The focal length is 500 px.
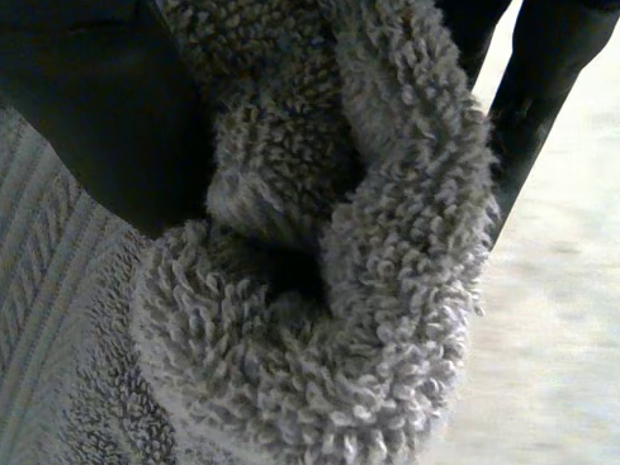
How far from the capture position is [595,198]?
604 millimetres

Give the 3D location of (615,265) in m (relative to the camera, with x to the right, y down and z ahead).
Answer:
(0.359, 0.039, 0.582)

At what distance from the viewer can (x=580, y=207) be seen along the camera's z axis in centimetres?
59.8

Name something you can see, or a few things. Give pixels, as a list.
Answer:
- terry towel [289, 337]

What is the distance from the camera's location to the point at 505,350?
0.539 m

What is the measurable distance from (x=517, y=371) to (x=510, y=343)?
30 mm

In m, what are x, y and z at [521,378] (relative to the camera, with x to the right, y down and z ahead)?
(0.229, 0.158, 0.532)

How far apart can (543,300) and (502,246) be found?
76mm

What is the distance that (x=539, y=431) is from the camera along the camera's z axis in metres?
0.518

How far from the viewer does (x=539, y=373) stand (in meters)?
0.536

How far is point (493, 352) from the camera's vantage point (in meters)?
0.537

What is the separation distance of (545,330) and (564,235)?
117 mm

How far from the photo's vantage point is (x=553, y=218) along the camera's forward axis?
1.936 ft

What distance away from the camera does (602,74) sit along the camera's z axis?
65.2 centimetres

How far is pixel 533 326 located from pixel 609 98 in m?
0.322
